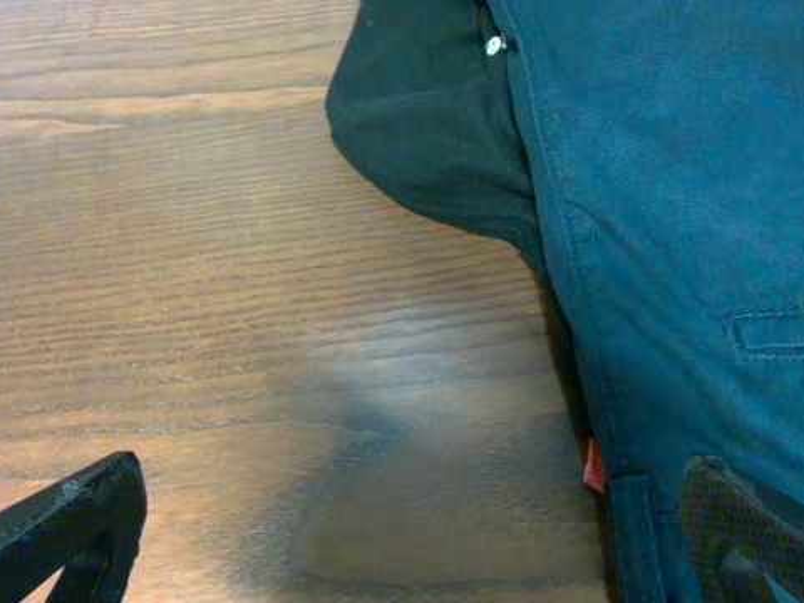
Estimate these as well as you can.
Along the gripper's forward direction, how far do the fingertips have left to the blue cloth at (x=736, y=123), in centimetres? Leave out the unit.

16.0

Give the two-axis move, ignoring depth, that centers the gripper on the blue cloth. Report lengths in centimetres. Leave out the unit. Positive means right and up.

[13.3, 4.5]

